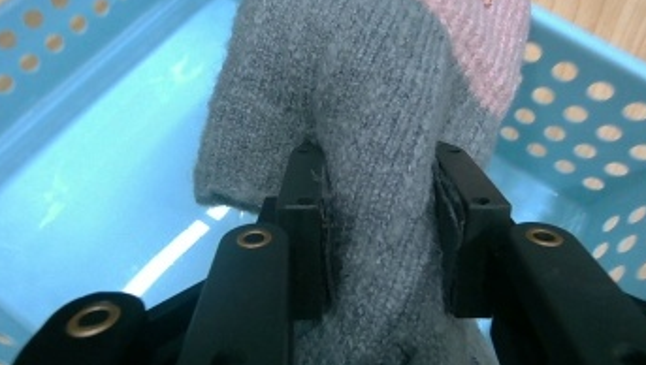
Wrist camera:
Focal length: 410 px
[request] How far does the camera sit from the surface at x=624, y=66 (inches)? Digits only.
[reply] 5.4
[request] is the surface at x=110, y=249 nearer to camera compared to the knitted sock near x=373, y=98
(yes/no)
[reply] No.
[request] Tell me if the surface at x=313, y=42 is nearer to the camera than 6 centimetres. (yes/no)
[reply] No.
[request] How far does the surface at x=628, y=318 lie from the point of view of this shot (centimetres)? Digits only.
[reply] 5.4
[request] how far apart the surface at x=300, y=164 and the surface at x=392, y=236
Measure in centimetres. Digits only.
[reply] 2.7
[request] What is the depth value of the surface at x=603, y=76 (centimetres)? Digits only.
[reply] 14.2
